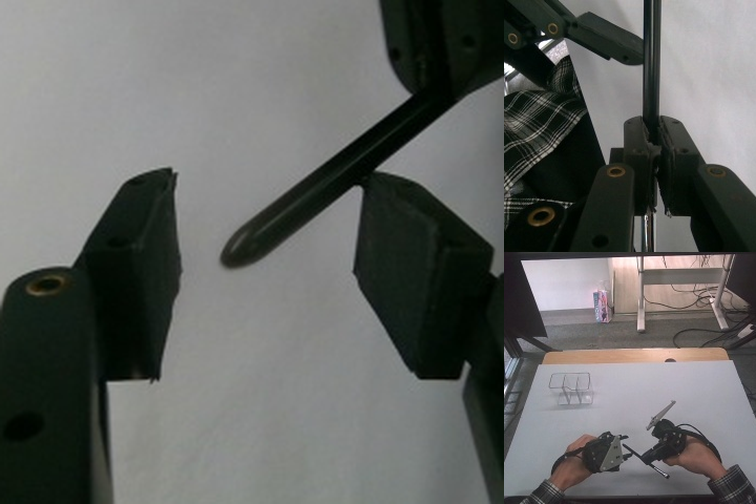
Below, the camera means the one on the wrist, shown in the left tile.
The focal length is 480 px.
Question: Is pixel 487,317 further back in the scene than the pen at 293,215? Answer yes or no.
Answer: no

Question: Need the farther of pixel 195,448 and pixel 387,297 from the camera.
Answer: Looks like pixel 195,448.

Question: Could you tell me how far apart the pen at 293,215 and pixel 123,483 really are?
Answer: 6.0 inches or so.

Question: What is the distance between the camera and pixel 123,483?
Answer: About 7.7 inches from the camera.

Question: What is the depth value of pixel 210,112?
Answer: The depth is 10.1 inches.

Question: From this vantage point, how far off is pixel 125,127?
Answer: The depth is 11.0 inches.

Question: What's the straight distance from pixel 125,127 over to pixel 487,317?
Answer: About 9.7 inches apart.

